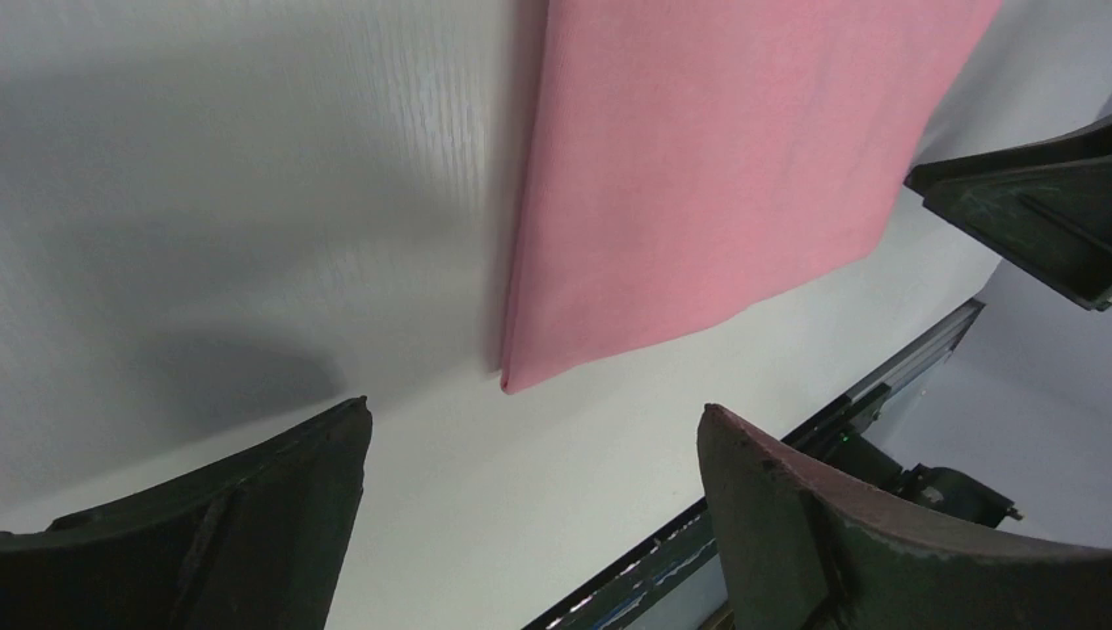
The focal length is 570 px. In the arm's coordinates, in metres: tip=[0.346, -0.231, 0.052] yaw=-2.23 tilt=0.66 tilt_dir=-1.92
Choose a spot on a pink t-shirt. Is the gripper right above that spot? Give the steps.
Pink t-shirt: pixel (710, 169)
Where the gripper would land: (468, 342)
Gap right in the image ~ 0.085 m
Gap up in the image ~ 0.038 m
Image right, in the arm's axes = (cos(yaw), sin(yaw)) = (cos(-2.23), sin(-2.23)) = (-0.612, -0.790)
Image up, in the arm's axes = (-sin(yaw), cos(yaw)) = (0.790, -0.612)
Move = gap right * image right + gap up * image up = 0.085 * (-0.612, -0.790) + 0.038 * (0.790, -0.612) = (-0.022, -0.090) m
Target = tip + move = (0.346, -0.231) + (-0.022, -0.090) = (0.324, -0.321) m
Length of the move = sqrt((-0.022)**2 + (-0.090)**2) = 0.093 m
Lined up (within 0.02 m)? 0.093 >= 0.02, so no
